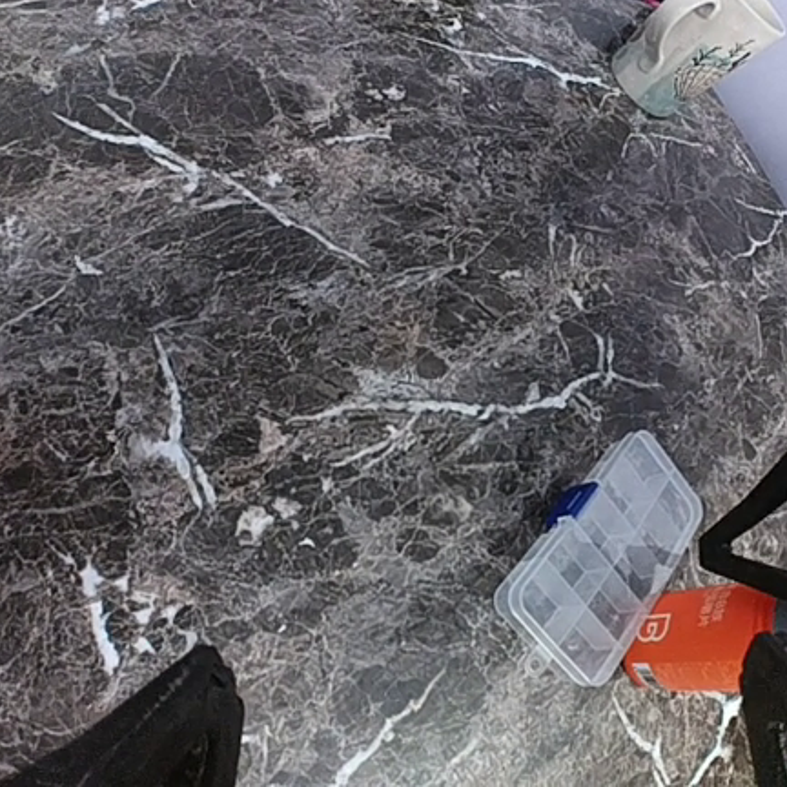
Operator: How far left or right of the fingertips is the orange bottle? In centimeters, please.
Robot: 9.2 centimetres right or so.
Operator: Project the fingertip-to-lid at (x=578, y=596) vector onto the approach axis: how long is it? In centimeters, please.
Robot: Around 13.2 centimetres forward.
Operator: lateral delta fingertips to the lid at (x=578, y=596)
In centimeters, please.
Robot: Should be 4.1 centimetres right.
